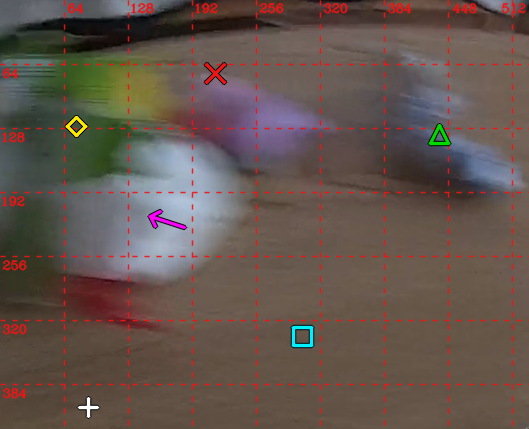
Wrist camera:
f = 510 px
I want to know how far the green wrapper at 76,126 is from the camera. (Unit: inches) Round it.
8in.
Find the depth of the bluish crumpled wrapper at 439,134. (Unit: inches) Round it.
11in.
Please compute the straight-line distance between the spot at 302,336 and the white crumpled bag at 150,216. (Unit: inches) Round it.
3in.
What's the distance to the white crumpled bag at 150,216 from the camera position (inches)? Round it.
9in.
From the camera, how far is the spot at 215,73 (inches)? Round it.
15in.
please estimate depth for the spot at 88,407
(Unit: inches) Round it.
7in.
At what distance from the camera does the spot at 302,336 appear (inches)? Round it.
8in.
